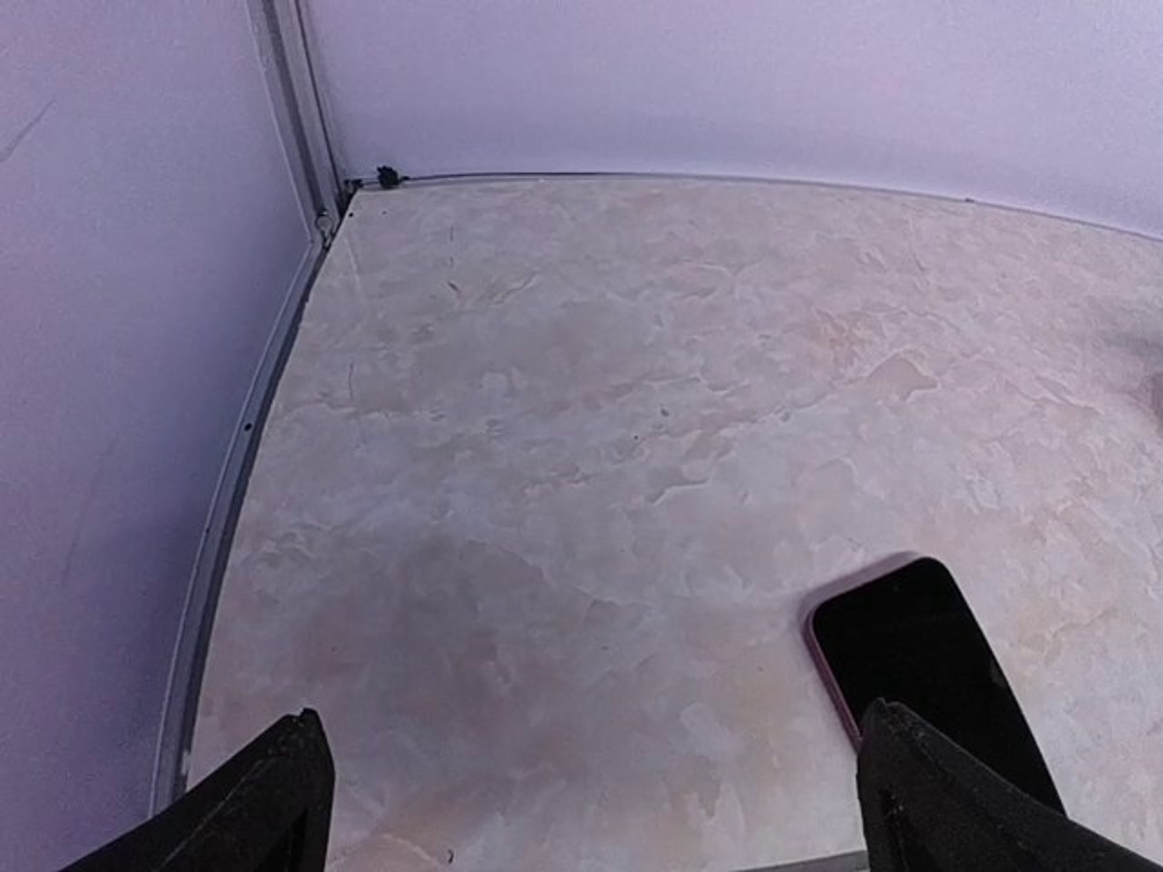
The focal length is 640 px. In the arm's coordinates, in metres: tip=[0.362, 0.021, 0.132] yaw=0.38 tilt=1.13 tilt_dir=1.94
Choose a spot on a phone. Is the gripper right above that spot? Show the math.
Phone: at (902, 640)
Where the gripper would land: (587, 817)
Gap right in the image: about 0.123 m
Gap up in the image: about 0.053 m
Image right, in the arm's axes = (cos(yaw), sin(yaw)) = (cos(0.38), sin(0.38)) = (0.929, 0.371)
Image up, in the arm's axes = (-sin(yaw), cos(yaw)) = (-0.371, 0.929)
Move = gap right * image right + gap up * image up = 0.123 * (0.929, 0.371) + 0.053 * (-0.371, 0.929) = (0.095, 0.095) m
Target = tip + move = (0.362, 0.021) + (0.095, 0.095) = (0.457, 0.116) m
Length of the move = sqrt(0.095^2 + 0.095^2) = 0.134 m
Lined up (within 0.02 m)? 0.134 >= 0.02, so no
